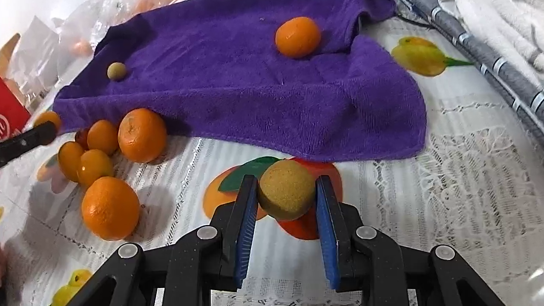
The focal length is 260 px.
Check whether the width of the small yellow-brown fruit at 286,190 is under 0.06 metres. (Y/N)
Y
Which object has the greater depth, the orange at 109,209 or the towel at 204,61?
the towel
